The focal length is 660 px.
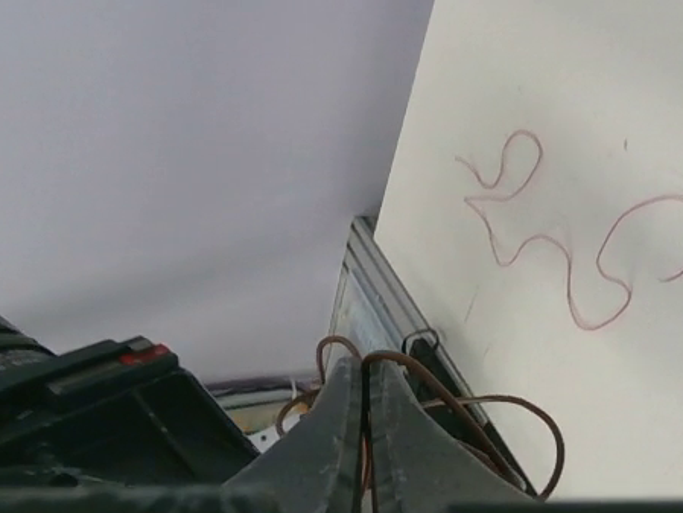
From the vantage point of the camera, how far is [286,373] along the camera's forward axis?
97.0cm

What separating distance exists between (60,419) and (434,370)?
0.47 metres

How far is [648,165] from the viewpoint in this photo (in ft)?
1.29

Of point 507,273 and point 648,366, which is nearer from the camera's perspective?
point 648,366

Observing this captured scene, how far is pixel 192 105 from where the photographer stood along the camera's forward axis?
2.208 feet

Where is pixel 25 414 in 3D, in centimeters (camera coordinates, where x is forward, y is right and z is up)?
(23.4, -11.2, -5.6)

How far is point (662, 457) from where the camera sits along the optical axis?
1.294 feet

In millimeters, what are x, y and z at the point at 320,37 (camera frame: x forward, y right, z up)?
(668, -22, 221)

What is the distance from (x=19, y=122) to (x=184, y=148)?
154 mm

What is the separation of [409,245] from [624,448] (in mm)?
330

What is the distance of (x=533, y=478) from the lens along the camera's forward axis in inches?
20.35

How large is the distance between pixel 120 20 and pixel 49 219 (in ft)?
0.75

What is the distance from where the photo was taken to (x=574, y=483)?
471mm

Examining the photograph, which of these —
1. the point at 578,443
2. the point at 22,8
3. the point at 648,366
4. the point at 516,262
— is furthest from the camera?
the point at 22,8

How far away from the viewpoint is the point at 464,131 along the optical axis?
1.921ft

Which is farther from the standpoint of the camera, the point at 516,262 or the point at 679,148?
the point at 516,262

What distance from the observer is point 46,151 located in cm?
65.7

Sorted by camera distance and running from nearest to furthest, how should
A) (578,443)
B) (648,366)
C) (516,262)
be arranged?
(648,366) < (578,443) < (516,262)

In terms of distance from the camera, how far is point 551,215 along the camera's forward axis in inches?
18.99

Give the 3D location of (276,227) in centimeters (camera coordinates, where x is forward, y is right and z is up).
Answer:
(79.9, -8.0, 3.6)

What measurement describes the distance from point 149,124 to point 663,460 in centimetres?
54.9

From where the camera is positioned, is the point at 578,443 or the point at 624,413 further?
the point at 578,443

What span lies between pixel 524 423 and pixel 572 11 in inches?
12.41
